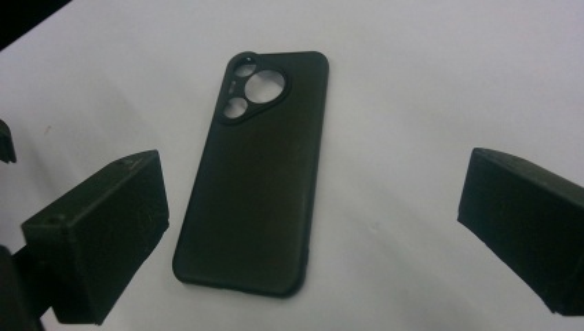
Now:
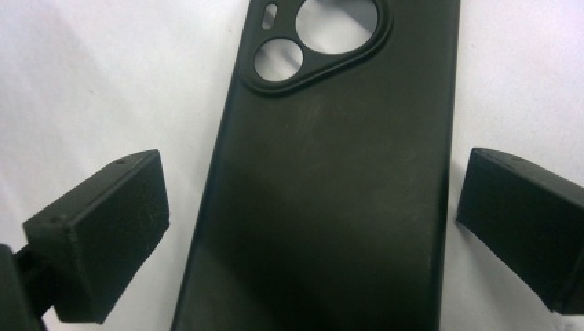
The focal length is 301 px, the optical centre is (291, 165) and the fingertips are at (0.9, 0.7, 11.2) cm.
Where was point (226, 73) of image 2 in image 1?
[209, 117]
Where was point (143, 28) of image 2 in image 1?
[166, 95]
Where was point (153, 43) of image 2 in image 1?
[171, 103]
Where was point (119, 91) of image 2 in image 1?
[152, 131]
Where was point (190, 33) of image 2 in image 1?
[192, 97]
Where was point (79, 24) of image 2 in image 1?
[130, 95]
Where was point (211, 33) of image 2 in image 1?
[203, 96]
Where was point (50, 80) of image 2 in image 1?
[113, 127]
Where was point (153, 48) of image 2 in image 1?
[171, 106]
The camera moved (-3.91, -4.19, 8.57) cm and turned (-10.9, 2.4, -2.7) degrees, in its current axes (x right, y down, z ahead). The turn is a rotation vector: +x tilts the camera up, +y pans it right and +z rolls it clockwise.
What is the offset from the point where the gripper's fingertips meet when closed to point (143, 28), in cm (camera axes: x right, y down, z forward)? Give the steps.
In image 1: (166, 95)
Lens distortion: small
With the camera's turn undone = (166, 95) rotated by (10.9, -2.4, 2.7) degrees = (147, 22)
Shift in y = 22 - 28 = -6 px, too small to triangulate
Depth by eye ≈ 13.5 cm
Right of the camera = (x - centre x) × depth / focal length = (143 - 291) × 13.5 / 301 = -6.6 cm
Down from the camera = (y - centre y) × depth / focal length = (28 - 165) × 13.5 / 301 = -6.1 cm
Offset = (right, down, depth) - fingertips = (-6.6, -6.1, 13.5) - (0.9, 0.7, 11.2) = (-7.5, -6.8, 2.3) cm
Is that point where the fingertips would close? no
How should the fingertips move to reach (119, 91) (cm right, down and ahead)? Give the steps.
In image 1: (152, 131)
Lens distortion: small
With the camera's turn undone = (152, 131) rotated by (10.9, -2.4, 2.7) degrees = (133, 62)
Shift in y = 62 - 91 = -29 px
Pixels from centre = 62 - 165 = -103 px
Depth = (focal length × move down - pixels from centre × move ahead) / shift = (301 × (-4.19) - (-103) × 8.57) / (-29) = (-1261.19 - (-882.71)) / (-29) = -378.48 / (-29) = 13.1 cm
Right of the camera = (x - centre x) × depth / focal length = (119 - 291) × 13.1 / 301 = -7.5 cm
Down from the camera = (y - centre y) × depth / focal length = (91 - 165) × 13.1 / 301 = -3.2 cm
Offset = (right, down, depth) - fingertips = (-7.5, -3.2, 13.1) - (0.9, 0.7, 11.2) = (-8.4, -3.9, 1.9) cm
Is that point where the fingertips would close? no
